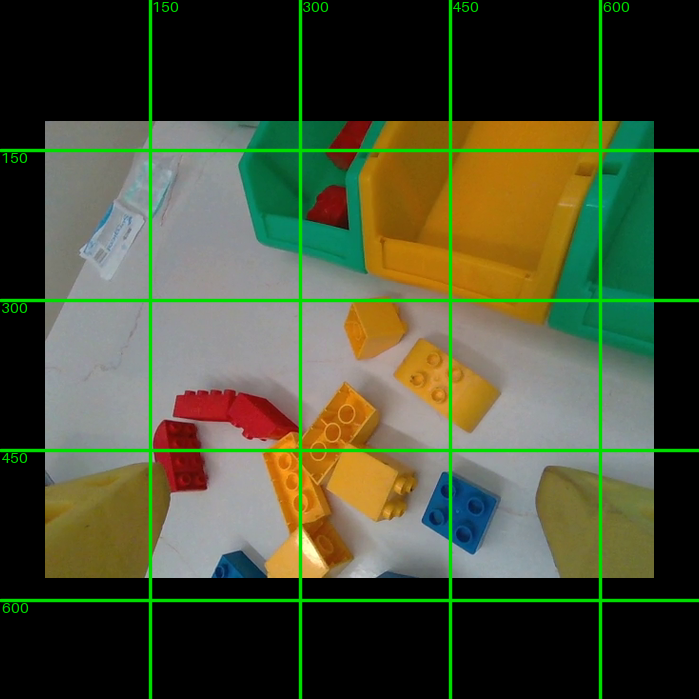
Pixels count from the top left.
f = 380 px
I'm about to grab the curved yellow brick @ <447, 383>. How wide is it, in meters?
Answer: 0.031 metres
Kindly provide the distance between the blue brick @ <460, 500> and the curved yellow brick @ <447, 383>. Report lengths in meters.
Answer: 0.066 metres
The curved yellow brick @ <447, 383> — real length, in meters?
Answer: 0.060 metres
